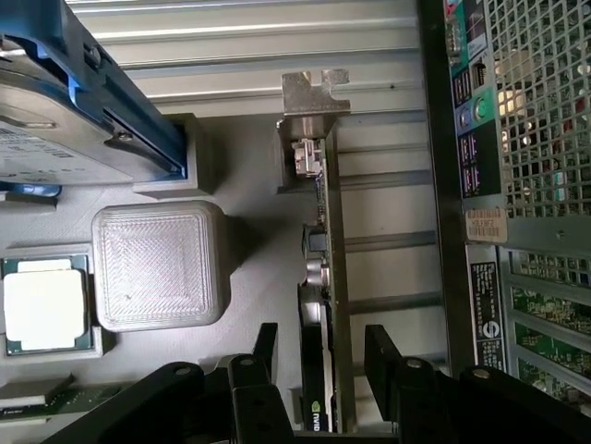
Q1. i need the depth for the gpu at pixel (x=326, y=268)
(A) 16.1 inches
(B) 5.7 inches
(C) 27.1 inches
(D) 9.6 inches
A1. (B)

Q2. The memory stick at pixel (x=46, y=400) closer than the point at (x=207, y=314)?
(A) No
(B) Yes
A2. (A)

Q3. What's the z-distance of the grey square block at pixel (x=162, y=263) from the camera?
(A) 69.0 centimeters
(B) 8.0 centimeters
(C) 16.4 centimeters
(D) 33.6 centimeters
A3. (B)

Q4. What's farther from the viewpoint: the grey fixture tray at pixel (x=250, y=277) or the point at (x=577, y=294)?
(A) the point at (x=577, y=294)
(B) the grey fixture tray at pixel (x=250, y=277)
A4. (B)

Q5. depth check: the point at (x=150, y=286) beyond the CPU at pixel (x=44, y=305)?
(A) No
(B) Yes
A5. (A)

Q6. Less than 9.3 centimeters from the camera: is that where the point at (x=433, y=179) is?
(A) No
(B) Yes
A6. (A)

